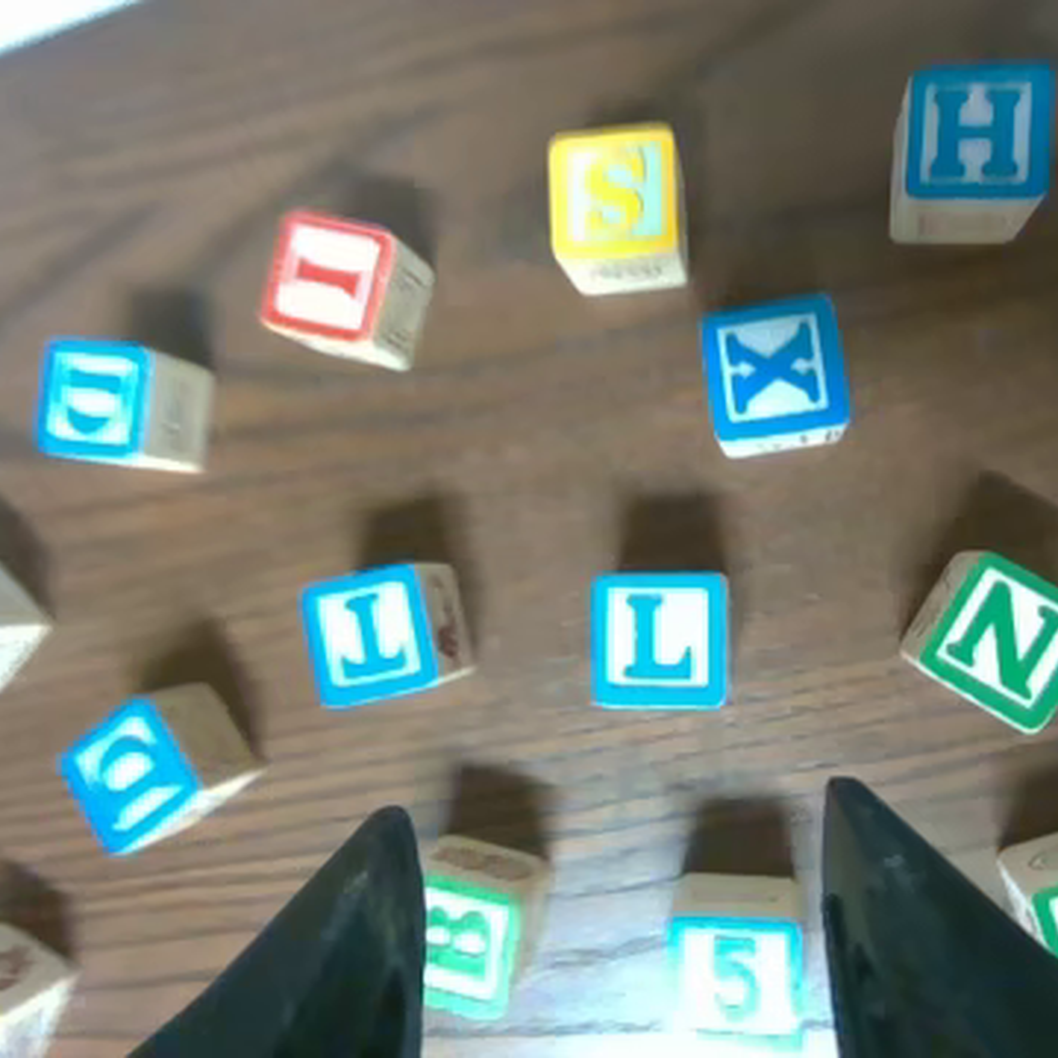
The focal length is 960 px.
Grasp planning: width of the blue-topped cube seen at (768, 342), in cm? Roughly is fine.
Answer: About 3 cm, judging by the image.
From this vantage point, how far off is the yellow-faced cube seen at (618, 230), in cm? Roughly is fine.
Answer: 22 cm, roughly.
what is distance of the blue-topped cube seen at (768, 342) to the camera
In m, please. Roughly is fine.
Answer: Estimated at 0.22 m.
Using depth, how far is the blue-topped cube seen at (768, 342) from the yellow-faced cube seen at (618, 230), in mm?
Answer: Approximately 44 mm.
